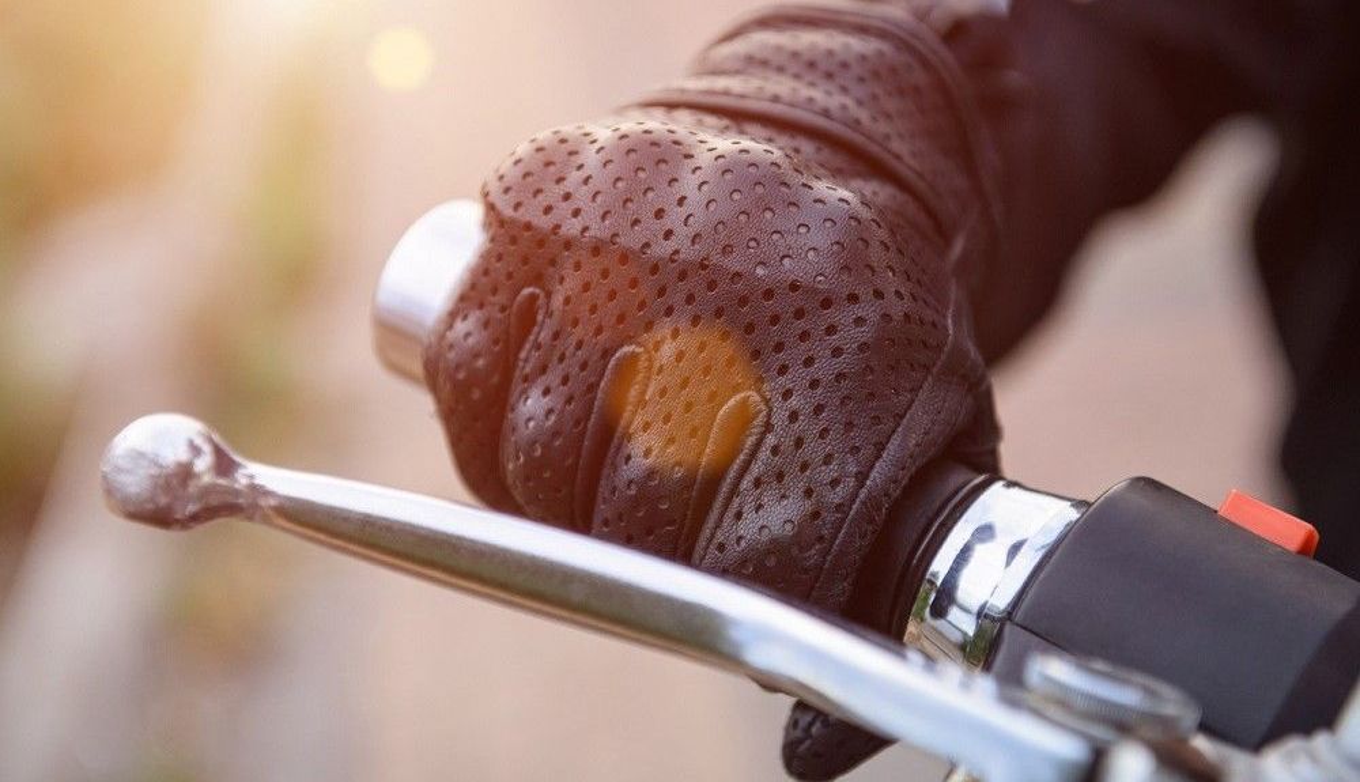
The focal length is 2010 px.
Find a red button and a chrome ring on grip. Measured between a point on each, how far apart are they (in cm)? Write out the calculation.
Red button: pixel (1269, 522), depth ~ 33.4 cm
Chrome ring on grip: pixel (986, 569), depth ~ 33.7 cm
Offset in the image plane ~ 4.7 cm
Depth offset = 33.7 - 33.4 = 0.3 cm
Straight-line distance = sqrt(offset in the image plane**2 + depth offset**2) = sqrt(4.7**2 + 0.3**2) = 4.7 cm
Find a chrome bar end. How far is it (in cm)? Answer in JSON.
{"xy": [423, 282], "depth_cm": 39.2}
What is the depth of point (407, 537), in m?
0.32
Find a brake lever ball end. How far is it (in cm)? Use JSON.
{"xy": [173, 473], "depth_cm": 33.4}
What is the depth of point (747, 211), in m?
0.35
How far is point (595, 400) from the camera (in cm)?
36.0
